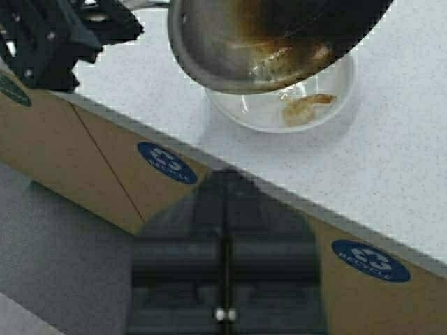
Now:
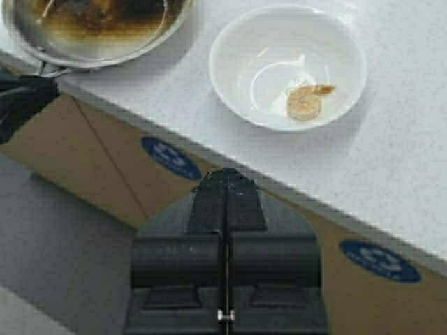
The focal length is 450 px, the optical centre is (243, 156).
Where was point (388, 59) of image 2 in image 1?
[376, 64]
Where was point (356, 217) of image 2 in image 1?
[345, 217]
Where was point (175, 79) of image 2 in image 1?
[170, 85]
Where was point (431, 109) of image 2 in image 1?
[418, 112]
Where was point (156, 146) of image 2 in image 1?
[152, 152]
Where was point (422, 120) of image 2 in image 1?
[410, 122]
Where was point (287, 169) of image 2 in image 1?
[278, 171]
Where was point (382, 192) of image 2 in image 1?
[370, 192]
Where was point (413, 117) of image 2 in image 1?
[400, 120]
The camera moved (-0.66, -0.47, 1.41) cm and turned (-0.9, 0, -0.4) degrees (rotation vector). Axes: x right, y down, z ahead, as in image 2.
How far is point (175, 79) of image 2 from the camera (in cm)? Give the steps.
Same point in image 1: (170, 85)
Lens distortion: small
Without the rotation = (170, 85) rotated by (0.9, 0, 0.4) degrees = (170, 77)
Disparity in x = 170 − 175 = -5 px, too small to triangulate
Depth by eye ≈ 45.7 cm
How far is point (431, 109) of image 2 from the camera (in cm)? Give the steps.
Same point in image 1: (418, 112)
Lens distortion: small
Without the rotation = (418, 112) rotated by (0.9, 0, 0.4) degrees = (419, 106)
Disparity in x = 419 − 431 = -12 px
Pixels from centre = 419 − 243 = 176 px
Depth = (focal length × move right − pixels from centre × move ahead) ÷ disparity = (450 × (-0.66) − 176 × 1.41) ÷ (-12) = (-297 − 248.16) ÷ (-12) = -545.16 ÷ (-12) = 45.4 cm
